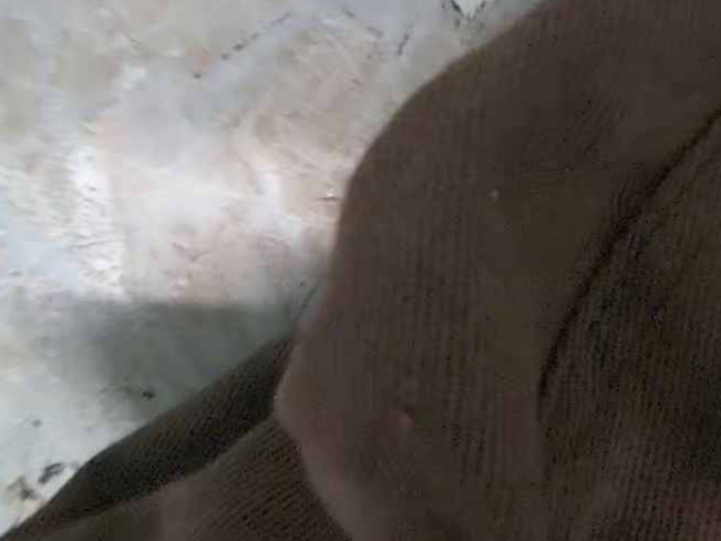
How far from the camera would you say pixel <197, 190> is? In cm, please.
Looking through the camera, pixel <197, 190> is about 16.1 cm away.
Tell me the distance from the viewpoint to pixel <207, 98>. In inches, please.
From where the picture was taken, pixel <207, 98> is about 6.1 in away.
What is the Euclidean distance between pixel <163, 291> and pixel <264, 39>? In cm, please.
Between pixel <163, 291> and pixel <264, 39>, the distance is 5.4 cm.
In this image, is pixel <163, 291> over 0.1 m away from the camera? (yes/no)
yes
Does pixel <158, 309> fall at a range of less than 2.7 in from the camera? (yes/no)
no
